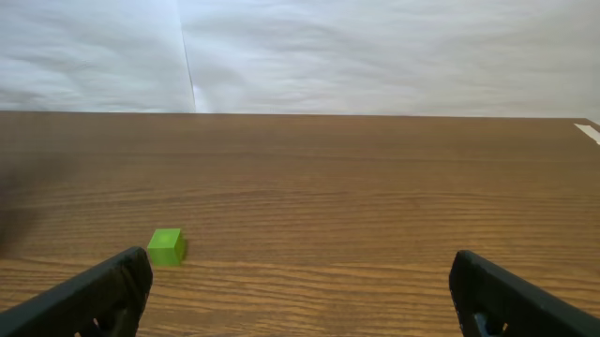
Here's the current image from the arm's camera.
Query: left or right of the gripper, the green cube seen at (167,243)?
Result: Left.
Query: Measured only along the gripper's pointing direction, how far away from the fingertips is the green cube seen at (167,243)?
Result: 13.1 cm.
